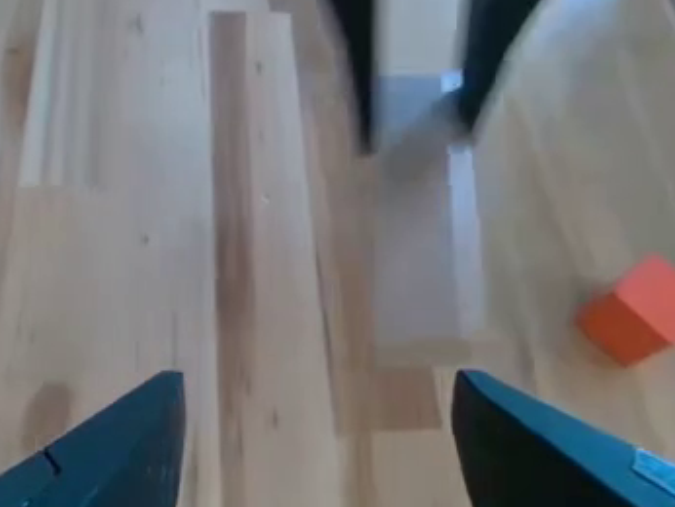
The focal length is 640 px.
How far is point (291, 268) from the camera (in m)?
0.275
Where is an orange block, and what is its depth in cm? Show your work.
Location: (636, 318)
Endpoints: (616, 285), (674, 343)
Size in the image = √((674 − 616)² + (343 − 285)²) = 82 px
True size ≈ 3.0 cm
Distance = focal length × true size ÷ size in the image = 640 × 3.0 ÷ 82 = 23.4 cm
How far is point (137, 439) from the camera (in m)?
0.078
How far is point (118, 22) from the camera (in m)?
0.332
